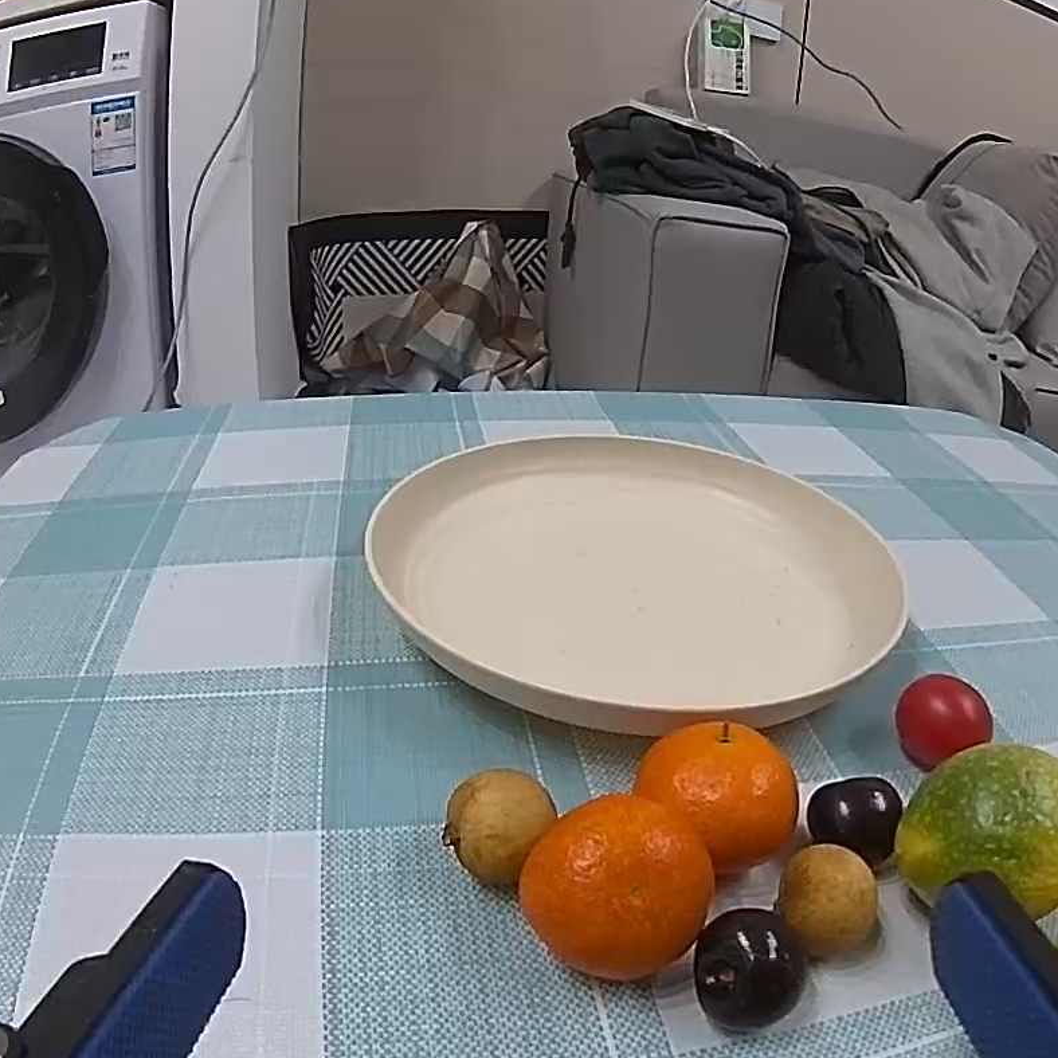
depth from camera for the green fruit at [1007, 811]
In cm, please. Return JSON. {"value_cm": 17.4}
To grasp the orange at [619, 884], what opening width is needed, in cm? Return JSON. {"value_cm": 4.1}
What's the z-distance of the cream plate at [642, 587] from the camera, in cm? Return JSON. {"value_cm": 32.7}
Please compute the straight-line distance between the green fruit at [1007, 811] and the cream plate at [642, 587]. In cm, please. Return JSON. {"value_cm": 18.2}
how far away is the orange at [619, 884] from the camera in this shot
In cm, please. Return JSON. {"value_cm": 16.4}
